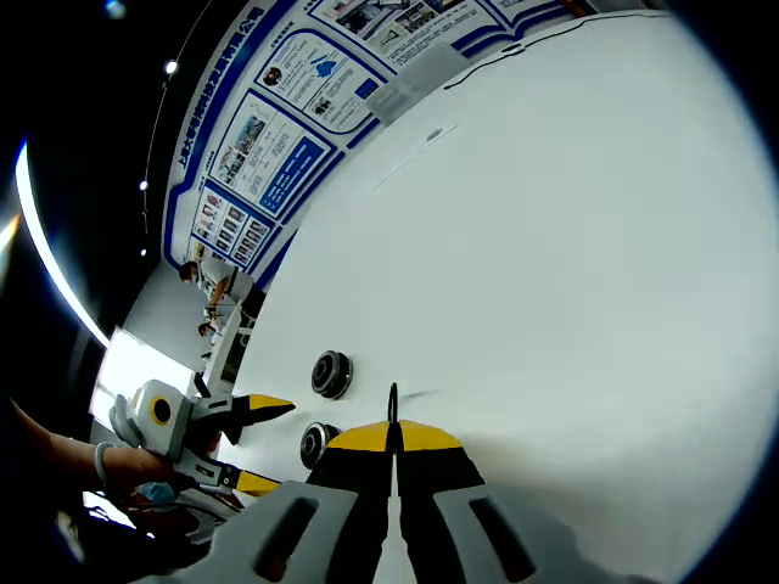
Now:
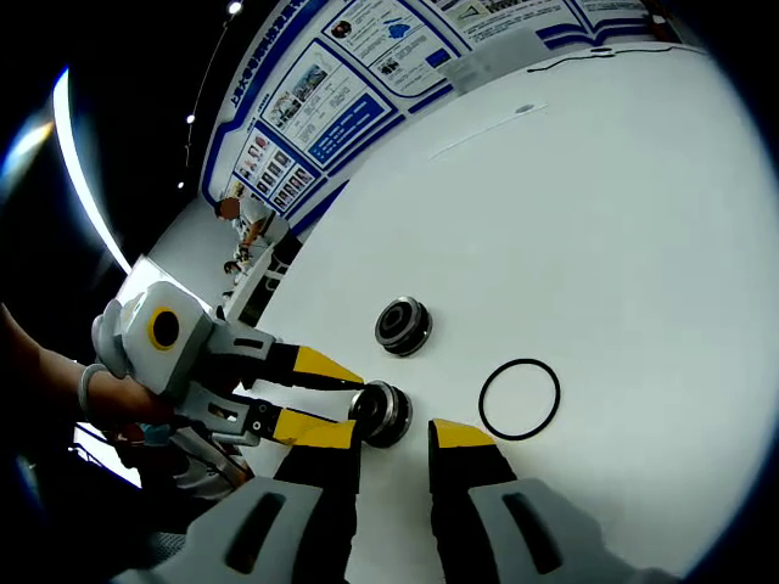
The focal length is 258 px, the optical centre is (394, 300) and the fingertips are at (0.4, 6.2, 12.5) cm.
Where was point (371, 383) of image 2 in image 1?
[311, 426]
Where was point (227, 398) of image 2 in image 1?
[207, 461]
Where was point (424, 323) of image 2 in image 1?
[344, 369]
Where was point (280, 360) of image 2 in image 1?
[240, 408]
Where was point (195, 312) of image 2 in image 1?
[178, 397]
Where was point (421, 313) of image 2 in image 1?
[340, 362]
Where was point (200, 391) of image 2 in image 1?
[189, 454]
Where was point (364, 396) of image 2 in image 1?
[307, 435]
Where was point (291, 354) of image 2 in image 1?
[246, 402]
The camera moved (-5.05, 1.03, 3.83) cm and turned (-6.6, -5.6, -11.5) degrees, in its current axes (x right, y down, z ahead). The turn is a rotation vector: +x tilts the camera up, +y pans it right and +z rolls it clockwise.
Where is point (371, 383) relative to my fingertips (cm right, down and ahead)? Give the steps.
Same point in image 1: (311, 426)
Lens distortion: too large to triangulate
Depth ≈ 16.4 cm
Right of the camera ≈ -1.5 cm
Down from the camera ≈ 5.5 cm
From the fingertips = (right, down, depth) − fingertips = (-1.5, 5.5, 16.4) − (0.4, 6.2, 12.5) = (-1.9, -0.7, 3.9) cm
Is that point where the fingertips would close? no
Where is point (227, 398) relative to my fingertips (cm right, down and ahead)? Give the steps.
Same point in image 1: (207, 461)
Lens distortion: too large to triangulate
Depth ≈ 13.5 cm
Right of the camera ≈ -11.0 cm
Down from the camera ≈ 6.5 cm
From the fingertips = (right, down, depth) − fingertips = (-11.0, 6.5, 13.5) − (0.4, 6.2, 12.5) = (-11.4, 0.3, 1.0) cm
Is that point where the fingertips would close? no
